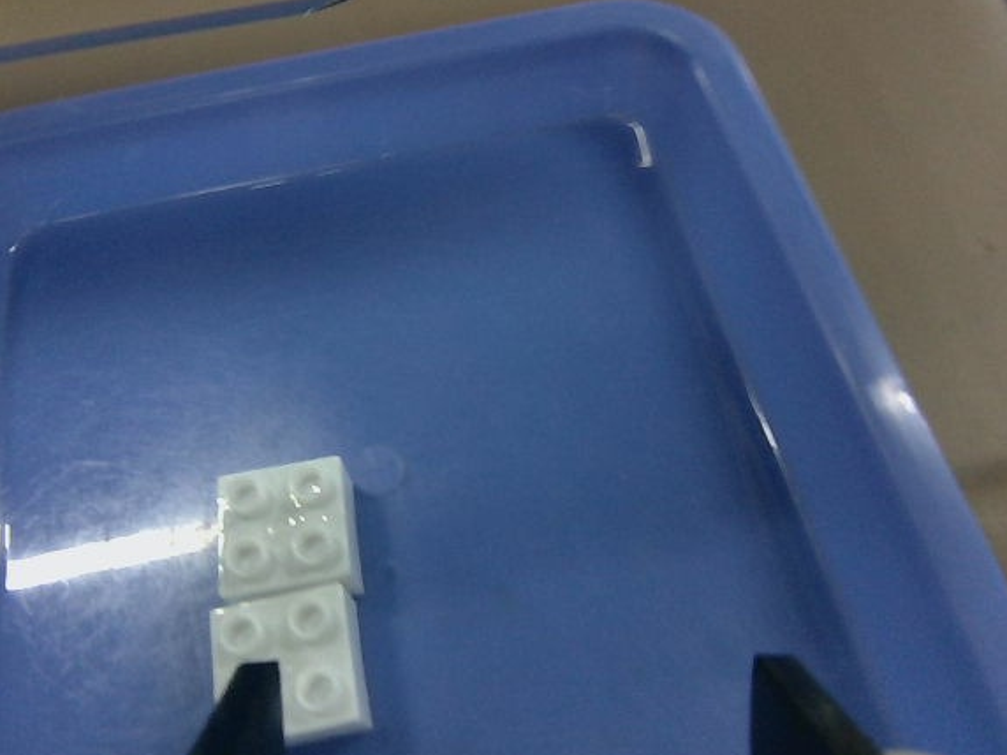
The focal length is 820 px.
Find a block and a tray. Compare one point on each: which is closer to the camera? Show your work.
Block: at (305, 629), depth ~ 19.1 cm
Tray: at (513, 264), depth ~ 25.9 cm
Compare the depths: 19.1 < 25.9
Closer: block
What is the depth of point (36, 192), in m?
0.272
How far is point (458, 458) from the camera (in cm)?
22.9
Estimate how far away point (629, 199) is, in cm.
26.7
